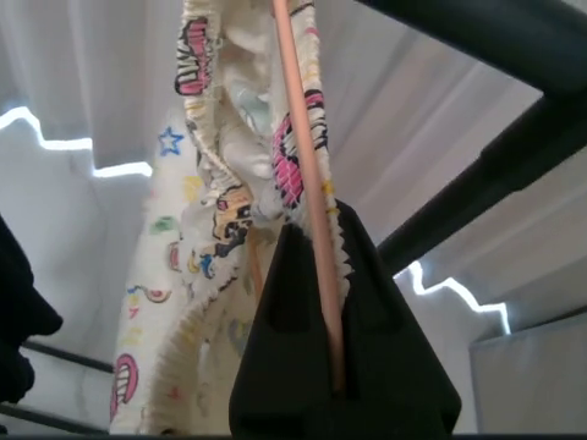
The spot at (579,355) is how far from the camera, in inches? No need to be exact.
Around 43 inches.

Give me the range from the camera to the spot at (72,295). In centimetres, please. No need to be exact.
Looks like 102 centimetres.

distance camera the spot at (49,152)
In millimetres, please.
1122 millimetres, roughly.

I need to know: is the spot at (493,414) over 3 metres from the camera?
No.

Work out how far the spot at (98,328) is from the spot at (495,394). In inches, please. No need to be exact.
The distance is about 47 inches.

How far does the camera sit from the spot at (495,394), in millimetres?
Maybe 1241 millimetres.

